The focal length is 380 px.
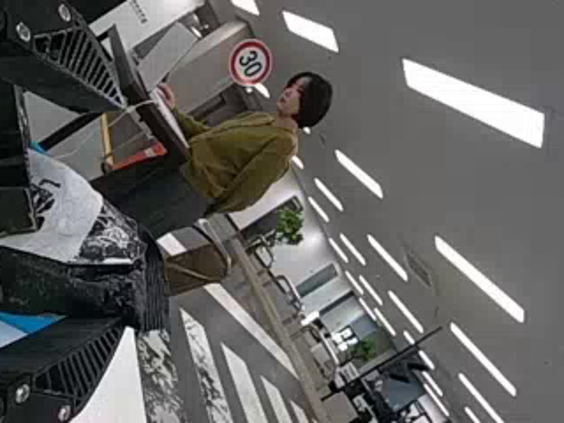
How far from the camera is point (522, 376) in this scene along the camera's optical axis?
16.318 ft

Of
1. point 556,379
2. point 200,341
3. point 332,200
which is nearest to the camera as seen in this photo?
point 200,341

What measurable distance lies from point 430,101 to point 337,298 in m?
4.91

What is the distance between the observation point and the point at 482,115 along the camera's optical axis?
268.8 centimetres

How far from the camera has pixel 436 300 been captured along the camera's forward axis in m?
6.40

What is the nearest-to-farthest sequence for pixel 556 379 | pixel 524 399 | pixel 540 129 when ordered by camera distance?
pixel 540 129 → pixel 556 379 → pixel 524 399

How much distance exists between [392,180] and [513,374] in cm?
303.9

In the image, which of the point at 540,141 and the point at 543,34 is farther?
the point at 540,141

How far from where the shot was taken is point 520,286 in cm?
371.1

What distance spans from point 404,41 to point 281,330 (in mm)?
5411

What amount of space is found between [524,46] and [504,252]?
6.819ft

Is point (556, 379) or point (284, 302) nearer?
point (556, 379)

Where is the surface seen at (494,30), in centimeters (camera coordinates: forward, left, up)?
(230.3, -124.7, 106.6)

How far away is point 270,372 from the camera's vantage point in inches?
194.15

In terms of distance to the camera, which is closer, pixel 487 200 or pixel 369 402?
pixel 487 200

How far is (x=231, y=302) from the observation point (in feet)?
17.88

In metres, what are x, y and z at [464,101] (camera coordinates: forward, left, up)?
(2.763, -1.284, 0.781)

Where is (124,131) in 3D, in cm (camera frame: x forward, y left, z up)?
(436.0, 184.6, 93.7)

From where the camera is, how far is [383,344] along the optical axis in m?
7.36

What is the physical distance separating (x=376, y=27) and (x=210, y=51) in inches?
122.46

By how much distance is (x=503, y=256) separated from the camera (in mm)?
3677

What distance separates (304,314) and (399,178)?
3.57 metres

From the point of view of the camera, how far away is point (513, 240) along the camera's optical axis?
133.05 inches
